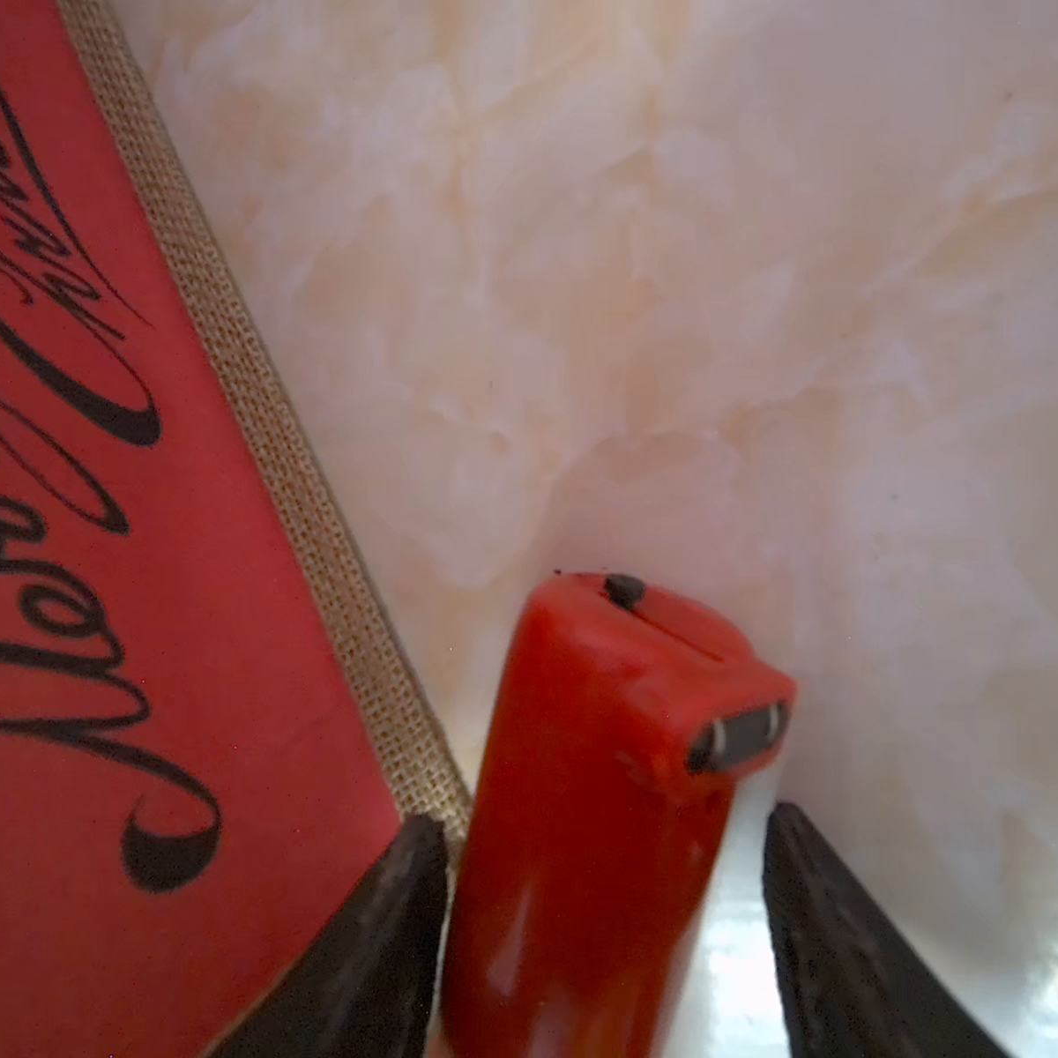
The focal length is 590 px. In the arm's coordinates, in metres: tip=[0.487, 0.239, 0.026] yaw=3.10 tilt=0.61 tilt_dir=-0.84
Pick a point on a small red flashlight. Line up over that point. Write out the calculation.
Small red flashlight: at (603, 779)
Spot straight below the gripper: (608, 846)
Gap right in the image ≈ 0.009 m
Gap up in the image ≈ 0.020 m
Image right, in the arm's axes = (cos(yaw), sin(yaw)) = (cos(3.10), sin(3.10)) = (-0.999, 0.042)
Image up, in the arm's axes = (-sin(yaw), cos(yaw)) = (-0.042, -0.999)
Move = gap right × image right + gap up × image up = 0.009 × (-0.999, 0.042) + 0.020 × (-0.042, -0.999) = (-0.010, -0.020) m
Goal = tip + move = (0.487, 0.239) + (-0.010, -0.020) = (0.477, 0.219) m
Length of the move = √((-0.010)² + (-0.020)²) = 0.022 m
Already lined up (within 0.02 m)? 0.022 ≥ 0.02, so no
